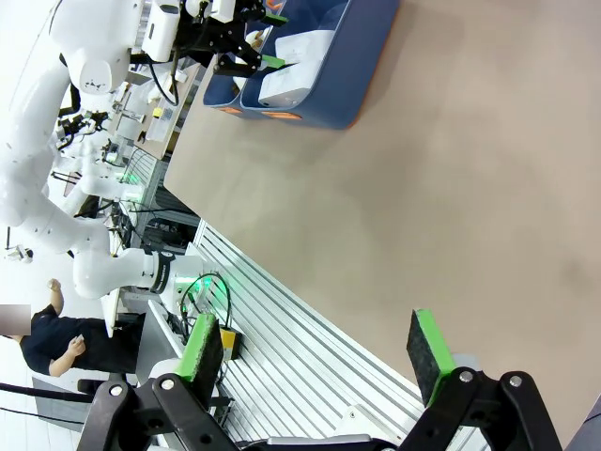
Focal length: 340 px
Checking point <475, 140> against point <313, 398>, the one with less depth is point <475, 140>.
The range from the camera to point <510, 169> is 284mm.
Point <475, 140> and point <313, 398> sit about 524mm from each other.
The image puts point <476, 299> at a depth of 288mm.
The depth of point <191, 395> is 85mm.
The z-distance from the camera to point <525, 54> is 280mm.
